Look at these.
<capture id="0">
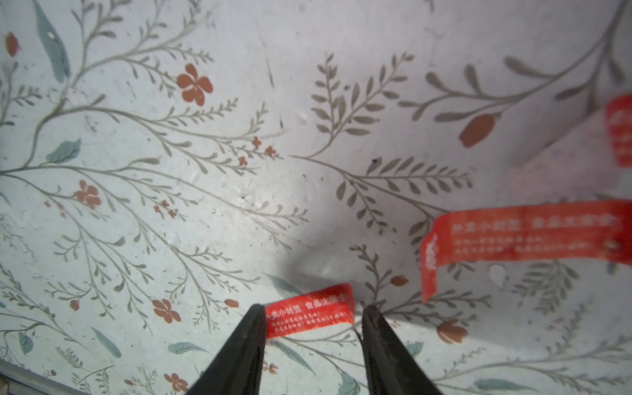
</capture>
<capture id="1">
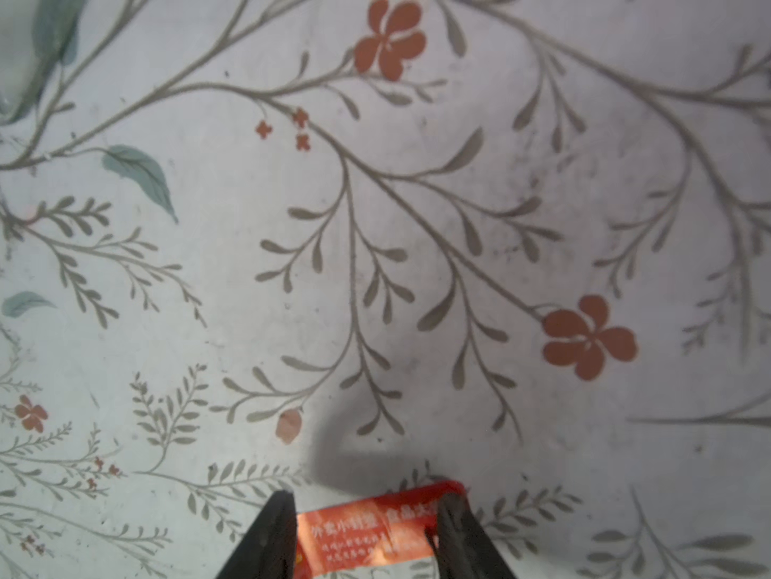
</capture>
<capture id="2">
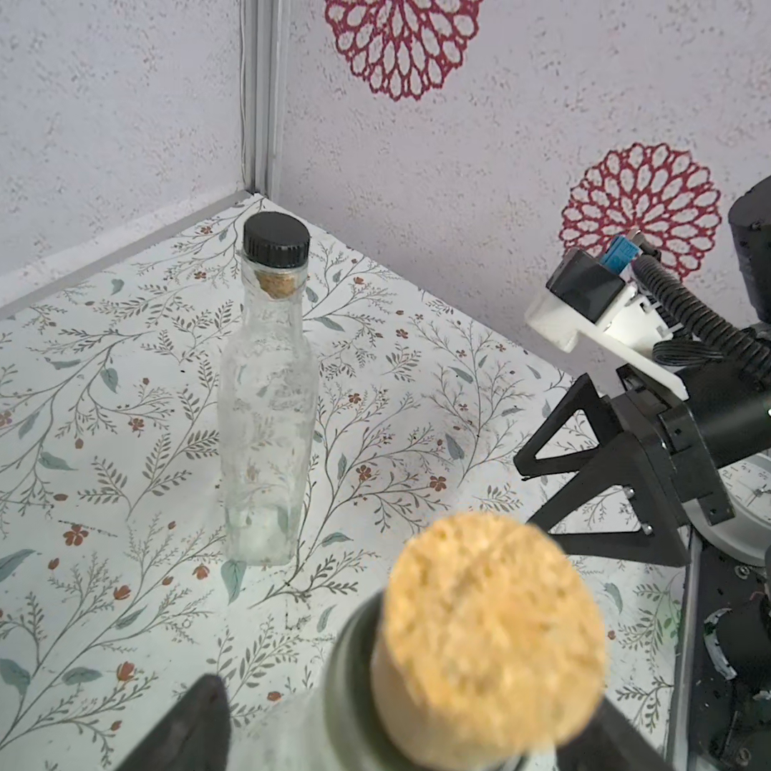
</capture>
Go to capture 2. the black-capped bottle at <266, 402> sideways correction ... 7 centimetres to the left
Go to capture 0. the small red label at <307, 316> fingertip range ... 2 centimetres
